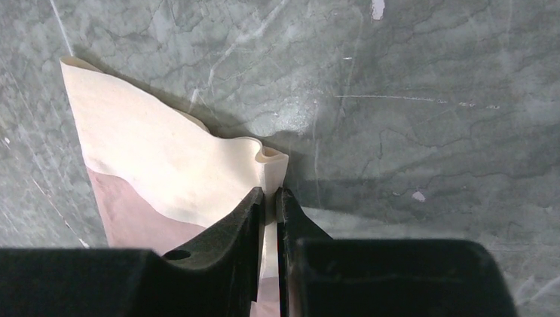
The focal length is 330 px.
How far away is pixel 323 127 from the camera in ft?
0.400

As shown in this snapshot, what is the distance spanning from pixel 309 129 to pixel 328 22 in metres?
0.040

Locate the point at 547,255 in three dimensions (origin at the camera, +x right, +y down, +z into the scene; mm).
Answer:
(89, 32, 107)

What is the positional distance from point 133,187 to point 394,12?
179 mm

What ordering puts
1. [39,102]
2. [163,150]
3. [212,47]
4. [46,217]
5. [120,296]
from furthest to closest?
[46,217]
[39,102]
[163,150]
[212,47]
[120,296]

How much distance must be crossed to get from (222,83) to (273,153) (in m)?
0.036

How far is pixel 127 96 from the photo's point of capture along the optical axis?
165 millimetres

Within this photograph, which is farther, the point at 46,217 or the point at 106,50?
the point at 46,217

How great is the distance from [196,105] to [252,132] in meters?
0.030

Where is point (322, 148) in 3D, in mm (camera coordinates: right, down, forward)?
(17, -4, 127)

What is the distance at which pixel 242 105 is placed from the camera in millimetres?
135

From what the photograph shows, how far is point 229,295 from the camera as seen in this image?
0.062 m

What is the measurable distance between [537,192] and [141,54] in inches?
6.30

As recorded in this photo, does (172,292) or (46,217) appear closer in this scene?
(172,292)

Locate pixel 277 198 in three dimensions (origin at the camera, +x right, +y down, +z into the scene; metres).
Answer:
(-0.001, 0.017, 0.142)

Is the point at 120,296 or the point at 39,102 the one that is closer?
the point at 120,296

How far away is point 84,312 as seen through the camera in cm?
3.1

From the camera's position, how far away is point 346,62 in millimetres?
104

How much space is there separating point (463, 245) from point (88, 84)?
0.190 meters

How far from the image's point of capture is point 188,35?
12.9 centimetres

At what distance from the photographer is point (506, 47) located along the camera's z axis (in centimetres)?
8.2

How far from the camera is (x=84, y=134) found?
197mm

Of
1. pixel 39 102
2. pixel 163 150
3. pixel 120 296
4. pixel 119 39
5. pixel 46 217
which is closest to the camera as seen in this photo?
pixel 120 296
